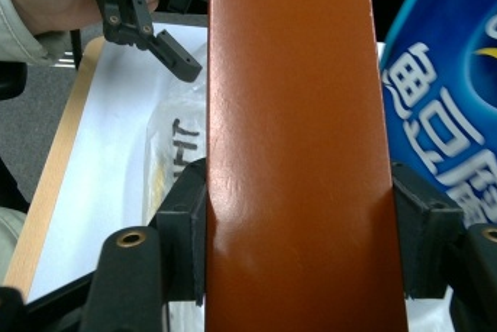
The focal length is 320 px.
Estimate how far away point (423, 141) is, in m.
0.188
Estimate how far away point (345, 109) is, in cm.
8.5
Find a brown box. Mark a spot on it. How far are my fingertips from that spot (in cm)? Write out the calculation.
Where the fingertips would meet: pixel (291, 176), depth ≈ 11.2 cm
Brown box: pixel (293, 151), depth ≈ 8.3 cm
Forward = object depth - fingertip depth = 8.3 - 11.2 = -2.9 cm
Right of the fingertips ≈ -0.2 cm
Down from the fingertips ≈ -0.8 cm
Straight-line distance = √(forward² + right² + down²) = √((-2.9)² + (-0.2)² + (-0.8)²) = 3.0 cm
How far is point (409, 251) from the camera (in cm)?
7.6
